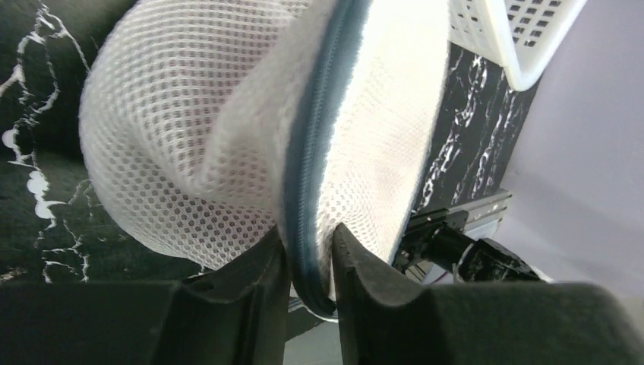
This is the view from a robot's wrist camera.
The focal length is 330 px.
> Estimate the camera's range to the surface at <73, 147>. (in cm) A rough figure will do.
18
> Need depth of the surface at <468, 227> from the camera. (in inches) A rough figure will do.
24
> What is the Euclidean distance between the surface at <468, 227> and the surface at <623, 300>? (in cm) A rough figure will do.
28
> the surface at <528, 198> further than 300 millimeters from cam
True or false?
True.
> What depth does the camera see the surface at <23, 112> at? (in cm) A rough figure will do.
16
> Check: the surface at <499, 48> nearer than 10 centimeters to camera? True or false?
False.
